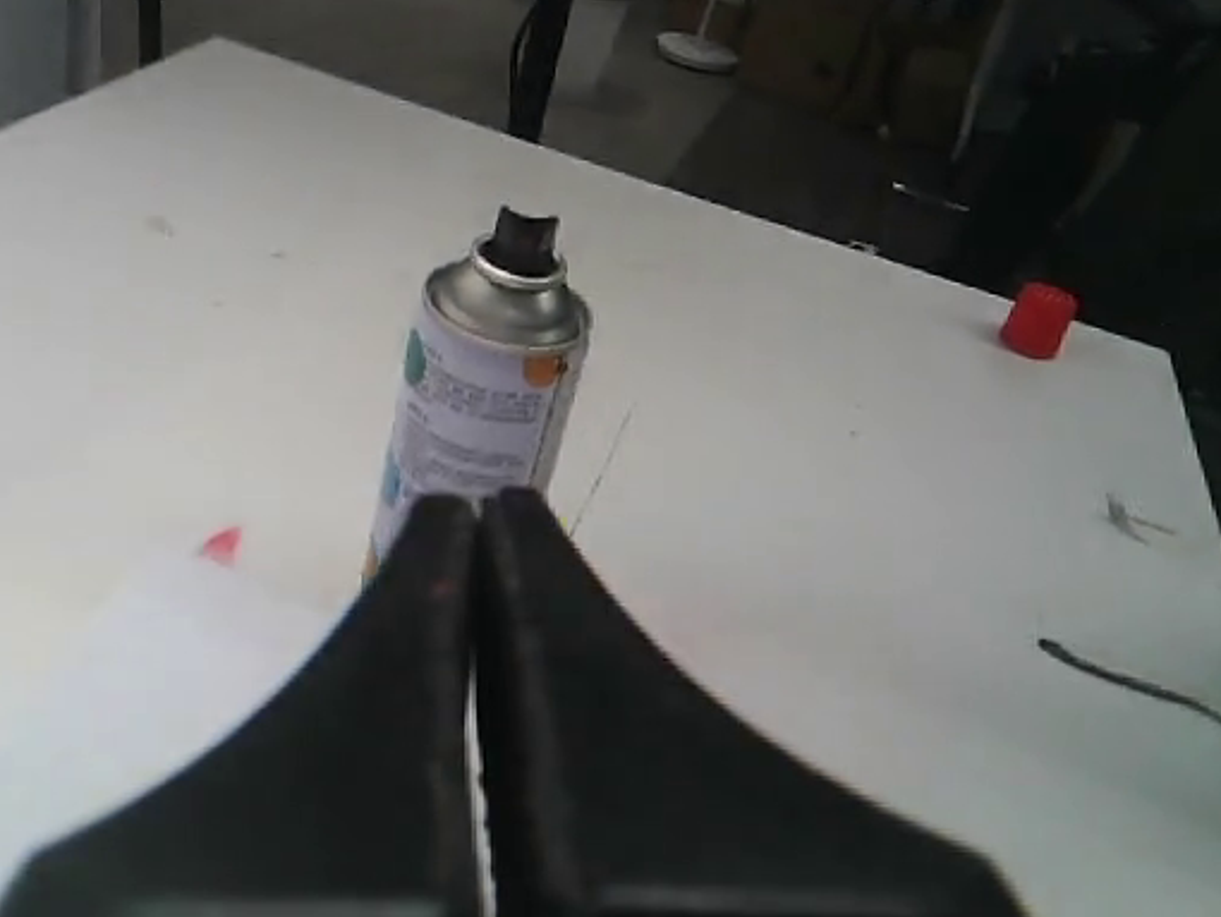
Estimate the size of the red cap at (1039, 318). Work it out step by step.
True span ≈ 4.6 cm
Edges: (1022, 356), (1055, 287)
Span in pixels = √((1055 − 1022)² + (356 − 287)²) = 76 px
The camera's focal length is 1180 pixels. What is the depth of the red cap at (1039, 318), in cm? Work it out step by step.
Distance from the camera = focal length × true span ÷ span in pixels = 1180 × 4.6 ÷ 76 = 71.4 cm
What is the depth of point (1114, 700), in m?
0.483
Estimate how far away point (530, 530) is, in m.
0.106
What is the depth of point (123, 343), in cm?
58.1
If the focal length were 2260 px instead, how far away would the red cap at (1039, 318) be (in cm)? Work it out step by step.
Distance from the camera = focal length × true span ÷ span in pixels = 2260 × 4.6 ÷ 76 = 136.8 cm
